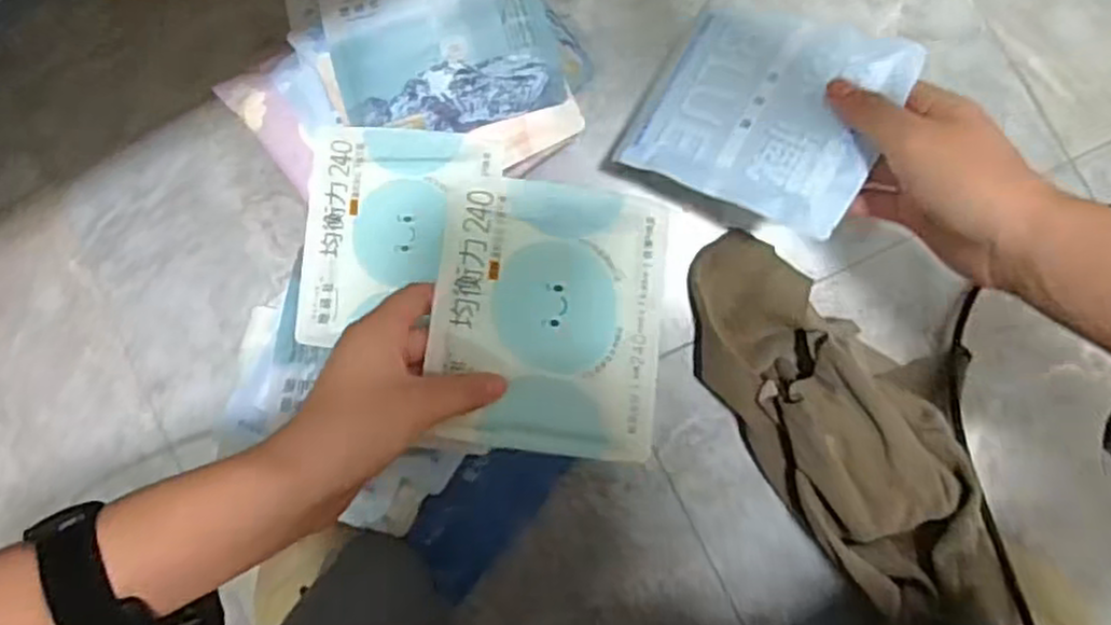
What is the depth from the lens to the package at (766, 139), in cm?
41.4
